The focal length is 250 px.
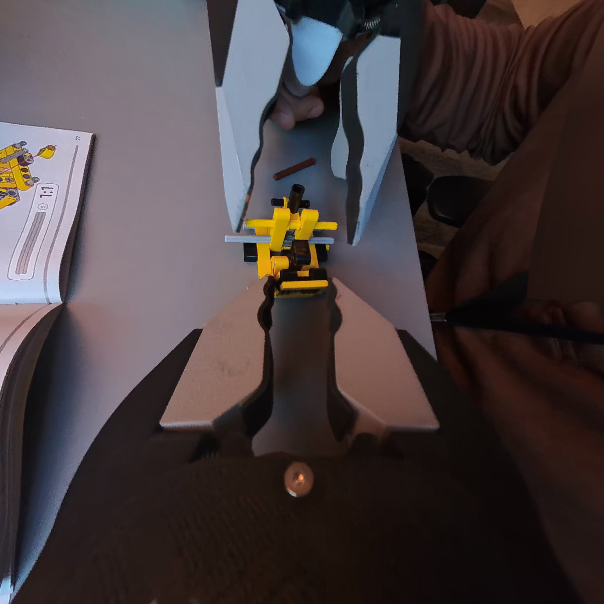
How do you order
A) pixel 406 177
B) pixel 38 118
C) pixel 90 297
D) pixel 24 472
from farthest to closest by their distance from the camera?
1. pixel 406 177
2. pixel 38 118
3. pixel 90 297
4. pixel 24 472

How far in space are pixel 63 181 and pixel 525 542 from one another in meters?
0.24

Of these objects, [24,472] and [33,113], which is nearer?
[24,472]

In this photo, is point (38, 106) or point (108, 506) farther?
point (38, 106)

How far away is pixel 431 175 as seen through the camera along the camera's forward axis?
2.310 feet

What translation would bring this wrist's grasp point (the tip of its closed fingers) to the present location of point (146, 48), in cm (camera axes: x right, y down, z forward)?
(-12.8, -19.4, 5.6)

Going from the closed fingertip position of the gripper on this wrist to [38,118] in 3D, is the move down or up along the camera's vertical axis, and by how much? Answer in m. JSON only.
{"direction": "up", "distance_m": 0.104}

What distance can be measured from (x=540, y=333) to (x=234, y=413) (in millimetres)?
200

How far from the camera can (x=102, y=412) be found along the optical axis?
12.2 centimetres

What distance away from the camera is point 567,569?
0.13 m

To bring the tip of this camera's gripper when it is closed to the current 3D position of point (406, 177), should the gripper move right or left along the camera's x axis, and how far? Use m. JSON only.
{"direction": "right", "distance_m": 0.276}

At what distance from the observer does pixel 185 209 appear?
0.17 m

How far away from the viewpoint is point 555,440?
14.5cm

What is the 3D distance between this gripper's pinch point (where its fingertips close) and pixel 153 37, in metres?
0.25

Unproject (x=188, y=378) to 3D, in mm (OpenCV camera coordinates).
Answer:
(-34, 23, 75)

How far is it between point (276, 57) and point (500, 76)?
0.887 ft

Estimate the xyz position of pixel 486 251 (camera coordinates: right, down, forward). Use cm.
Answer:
(15.8, -4.3, 21.6)

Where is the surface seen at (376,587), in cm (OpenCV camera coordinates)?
(1.1, 4.3, 3.8)

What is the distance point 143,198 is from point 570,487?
29.5cm

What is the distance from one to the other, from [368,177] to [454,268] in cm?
16.0

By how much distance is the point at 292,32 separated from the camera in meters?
0.13

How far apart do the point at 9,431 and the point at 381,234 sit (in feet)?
0.76

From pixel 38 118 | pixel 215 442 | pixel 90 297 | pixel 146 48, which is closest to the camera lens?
pixel 215 442

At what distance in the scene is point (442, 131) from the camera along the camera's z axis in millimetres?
286

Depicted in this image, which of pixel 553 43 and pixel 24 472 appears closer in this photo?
pixel 24 472

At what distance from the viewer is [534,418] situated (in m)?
0.16

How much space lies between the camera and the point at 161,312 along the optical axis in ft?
0.47
